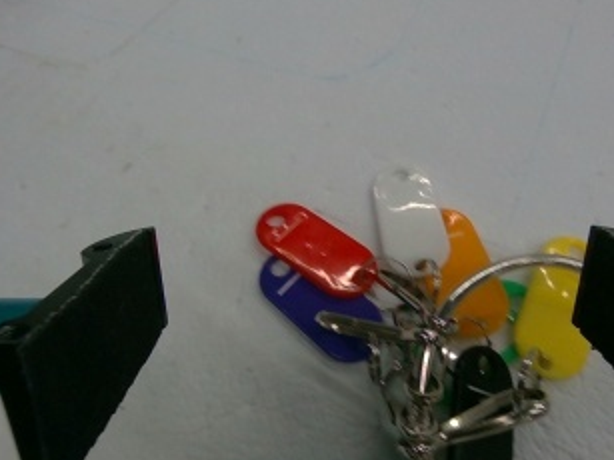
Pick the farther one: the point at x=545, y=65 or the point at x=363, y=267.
The point at x=545, y=65.

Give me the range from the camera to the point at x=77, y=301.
2.6 in.

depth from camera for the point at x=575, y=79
7.1 in.

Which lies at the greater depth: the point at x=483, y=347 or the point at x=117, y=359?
The point at x=483, y=347.

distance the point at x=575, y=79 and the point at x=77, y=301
8.0 in.

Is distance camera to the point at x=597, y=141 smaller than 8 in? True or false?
True.

